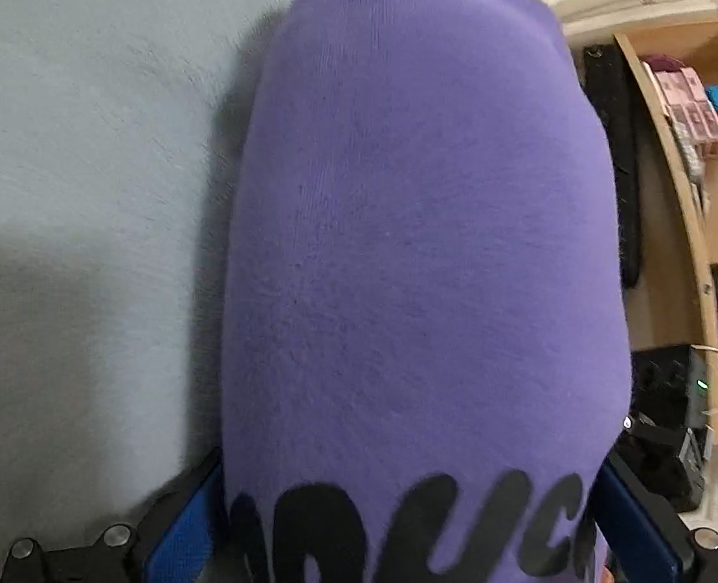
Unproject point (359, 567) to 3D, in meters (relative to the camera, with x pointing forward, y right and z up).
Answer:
(0.062, -0.001, -0.052)

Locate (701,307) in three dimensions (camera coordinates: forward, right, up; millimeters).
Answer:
(683, 797, -11)

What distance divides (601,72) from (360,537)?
116.6 cm

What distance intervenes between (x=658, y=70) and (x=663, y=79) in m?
0.086

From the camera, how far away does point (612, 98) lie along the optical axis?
2.568 ft

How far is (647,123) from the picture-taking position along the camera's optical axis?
801 mm

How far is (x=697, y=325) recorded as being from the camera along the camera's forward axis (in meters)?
0.711

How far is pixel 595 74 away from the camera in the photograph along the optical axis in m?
0.817

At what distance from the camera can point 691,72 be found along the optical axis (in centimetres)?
71.8

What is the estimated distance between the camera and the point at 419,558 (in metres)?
0.062

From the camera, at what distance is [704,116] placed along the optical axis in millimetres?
690

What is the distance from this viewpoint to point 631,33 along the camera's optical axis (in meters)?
0.794

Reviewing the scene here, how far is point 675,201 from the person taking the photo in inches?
30.16

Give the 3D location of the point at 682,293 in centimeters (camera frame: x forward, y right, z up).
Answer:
(76.2, 80.4, 2.1)
